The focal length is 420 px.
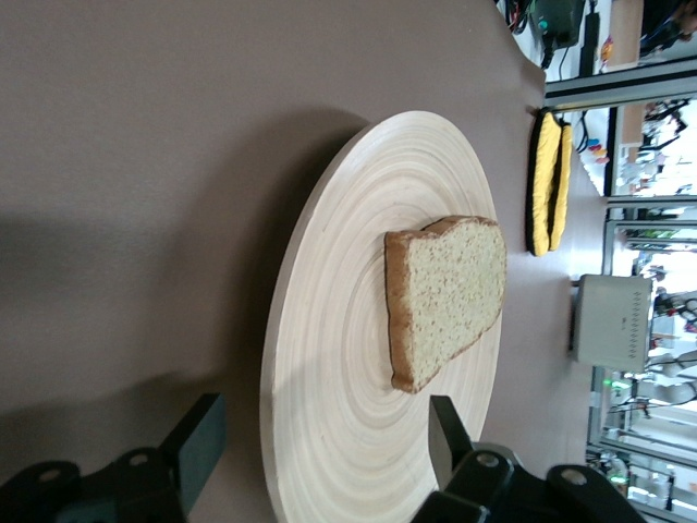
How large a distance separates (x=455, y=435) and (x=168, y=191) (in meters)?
0.14

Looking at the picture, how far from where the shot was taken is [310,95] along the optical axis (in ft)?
0.80

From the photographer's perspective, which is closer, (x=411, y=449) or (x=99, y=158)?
(x=99, y=158)

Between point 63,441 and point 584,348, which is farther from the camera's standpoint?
point 584,348

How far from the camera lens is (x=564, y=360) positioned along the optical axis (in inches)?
42.70

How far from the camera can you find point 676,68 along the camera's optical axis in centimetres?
59.9

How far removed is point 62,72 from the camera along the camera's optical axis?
0.14 metres

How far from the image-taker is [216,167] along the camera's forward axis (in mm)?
194

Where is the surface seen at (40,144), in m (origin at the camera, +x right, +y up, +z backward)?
(-0.103, 0.040, -0.138)

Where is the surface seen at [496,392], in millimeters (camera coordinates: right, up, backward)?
(198, -174, -579)

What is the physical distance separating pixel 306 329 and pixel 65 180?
0.12 m

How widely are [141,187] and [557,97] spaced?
72.1 centimetres

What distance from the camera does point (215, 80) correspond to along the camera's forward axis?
0.19 meters

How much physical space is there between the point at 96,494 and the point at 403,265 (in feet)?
0.70

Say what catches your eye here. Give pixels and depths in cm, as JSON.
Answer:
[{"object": "plate", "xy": [350, 360], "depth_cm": 26.7}]

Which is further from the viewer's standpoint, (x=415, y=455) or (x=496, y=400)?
(x=496, y=400)

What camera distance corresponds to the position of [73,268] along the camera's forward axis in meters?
0.15

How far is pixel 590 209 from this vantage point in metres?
1.33
